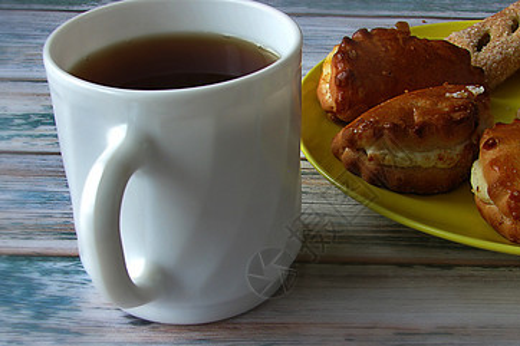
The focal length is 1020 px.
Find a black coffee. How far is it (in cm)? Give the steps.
Pixel: (173, 61)
Edges: (69, 71), (276, 55)
Apparent span = √((276 - 69)² + (71 - 55)²) = 208 px
Physical span ≈ 7.7 cm
Depth = focal length · physical span / apparent span = 1020 · 7.7 / 208 = 37.8 cm
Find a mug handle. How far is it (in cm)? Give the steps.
Pixel: (108, 220)
Edges: (111, 142), (115, 303)
Apparent span = √((115 - 111)² + (303 - 142)²) = 161 px
Physical span ≈ 5.2 cm
Depth = focal length · physical span / apparent span = 1020 · 5.2 / 161 = 32.9 cm
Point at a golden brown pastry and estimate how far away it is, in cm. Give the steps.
Pixel: (388, 69)
Edges: (319, 82), (469, 53)
Apparent span = √((469 - 319)² + (82 - 53)²) = 153 px
Physical span ≈ 7.3 cm
Depth = focal length · physical span / apparent span = 1020 · 7.3 / 153 = 48.7 cm
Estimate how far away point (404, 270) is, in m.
0.421
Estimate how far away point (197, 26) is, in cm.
39.3
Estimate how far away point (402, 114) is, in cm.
44.7
